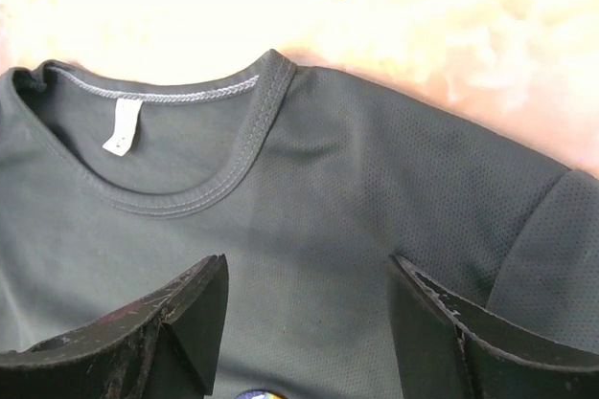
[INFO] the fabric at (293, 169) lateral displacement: 0.5 cm left
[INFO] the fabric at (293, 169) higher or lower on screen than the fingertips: higher
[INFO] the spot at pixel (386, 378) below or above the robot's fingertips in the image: below
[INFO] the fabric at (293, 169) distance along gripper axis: 3.6 cm
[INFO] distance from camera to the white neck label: 21.7 cm
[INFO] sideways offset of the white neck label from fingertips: 9.4 cm left
